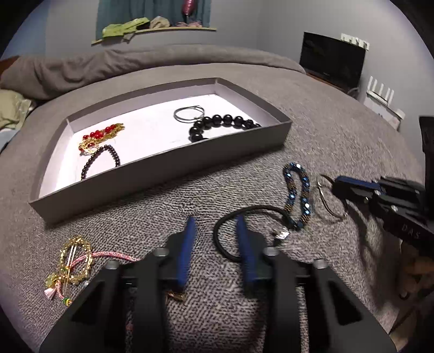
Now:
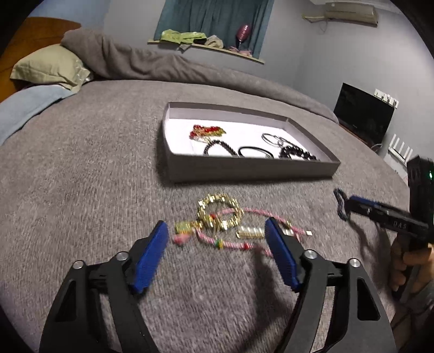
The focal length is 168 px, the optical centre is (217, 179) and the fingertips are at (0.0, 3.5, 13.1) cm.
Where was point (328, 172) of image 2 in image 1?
[275, 138]
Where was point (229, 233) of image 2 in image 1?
[79, 288]
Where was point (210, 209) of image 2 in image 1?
[69, 256]
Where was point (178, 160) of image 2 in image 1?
[40, 204]
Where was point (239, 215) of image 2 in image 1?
[88, 265]
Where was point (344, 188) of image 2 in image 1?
[306, 157]
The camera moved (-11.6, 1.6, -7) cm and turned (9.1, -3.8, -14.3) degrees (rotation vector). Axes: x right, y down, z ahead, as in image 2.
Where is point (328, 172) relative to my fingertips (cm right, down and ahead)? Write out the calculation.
Match in image 1: (275, 138)
Lens distortion: too large to triangulate
Depth ≈ 24.5 cm
Right of the camera ≈ 19.5 cm
Down from the camera ≈ -1.2 cm
From the fingertips = (right, down, depth) - fingertips = (19.5, -1.2, 24.5) - (0.0, 3.5, 13.1) = (19.5, -4.7, 11.4) cm
Between the fingers? no
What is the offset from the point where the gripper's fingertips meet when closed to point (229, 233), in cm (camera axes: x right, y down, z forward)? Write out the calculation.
Match in image 1: (79, 288)
Lens distortion: too large to triangulate
Depth ≈ 13.1 cm
Right of the camera ≈ 1.0 cm
Down from the camera ≈ 4.4 cm
From the fingertips = (right, down, depth) - fingertips = (1.0, 4.4, 13.1) - (0.0, 3.5, 13.1) = (1.0, 0.9, 0.0) cm
Between the fingers? yes
